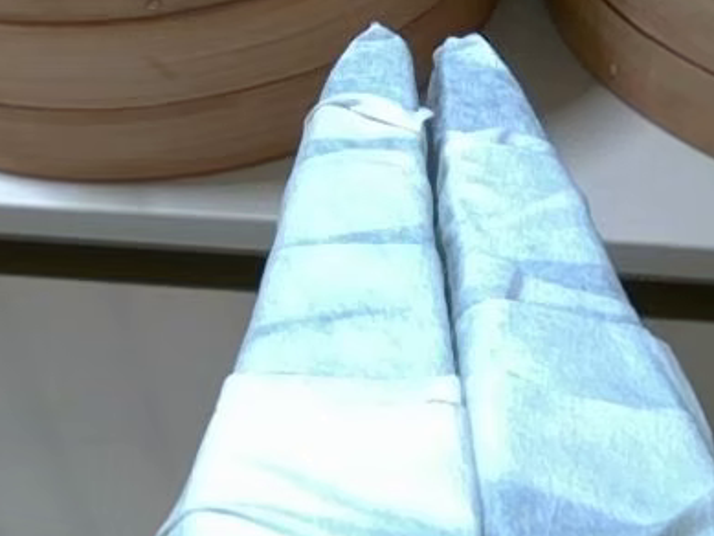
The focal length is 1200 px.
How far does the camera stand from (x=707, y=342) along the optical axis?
0.390 m

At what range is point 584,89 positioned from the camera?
408 mm

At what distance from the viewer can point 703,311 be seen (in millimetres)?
385

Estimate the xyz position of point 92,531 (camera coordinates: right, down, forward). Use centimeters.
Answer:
(-11.9, 11.7, 54.6)

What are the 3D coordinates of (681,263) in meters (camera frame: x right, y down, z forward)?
(0.100, -0.002, 0.371)

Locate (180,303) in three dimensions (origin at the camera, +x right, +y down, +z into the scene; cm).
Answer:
(-6.2, 1.2, 41.8)

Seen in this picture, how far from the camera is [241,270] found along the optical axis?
41.9 centimetres

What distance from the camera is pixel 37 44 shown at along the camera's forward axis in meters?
0.350

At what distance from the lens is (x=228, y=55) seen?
1.185 feet

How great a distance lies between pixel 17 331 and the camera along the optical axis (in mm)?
437

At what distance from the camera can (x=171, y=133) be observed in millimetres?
381

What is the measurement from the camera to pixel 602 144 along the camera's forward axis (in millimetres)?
393
